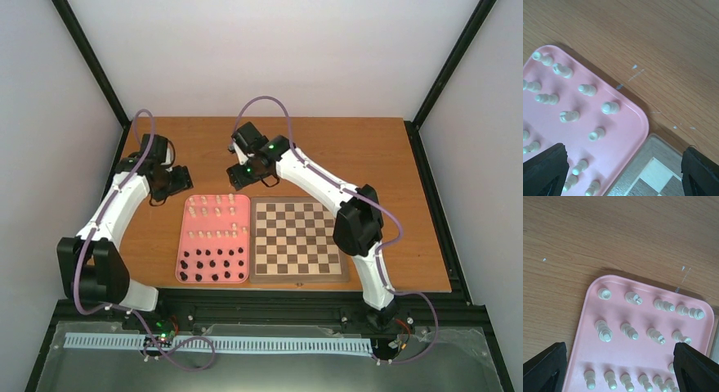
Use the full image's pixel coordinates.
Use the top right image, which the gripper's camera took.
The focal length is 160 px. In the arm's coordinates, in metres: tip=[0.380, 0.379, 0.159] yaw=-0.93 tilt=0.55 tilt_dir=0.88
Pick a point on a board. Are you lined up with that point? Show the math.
Board: pixel (654, 169)
Where the gripper would land: (639, 129)
Error right in the picture: about 0.021 m
Error up in the picture: about -0.049 m
Picture right, in the arm's axes = (cos(yaw), sin(yaw)) = (cos(-0.93), sin(-0.93)) = (0.598, -0.802)
Picture up, in the arm's axes = (-sin(yaw), cos(yaw)) = (0.802, 0.598)
Move = error right * picture right + error up * picture up = 0.021 * (0.598, -0.802) + (-0.049) * (0.802, 0.598) = (-0.027, -0.046) m
Goal = tip + move = (0.380, 0.379) + (-0.027, -0.046) = (0.353, 0.333) m
Length of the move = sqrt((-0.027)^2 + (-0.046)^2) = 0.053 m
Lined up (within 0.02 m)? 0.053 >= 0.02, so no
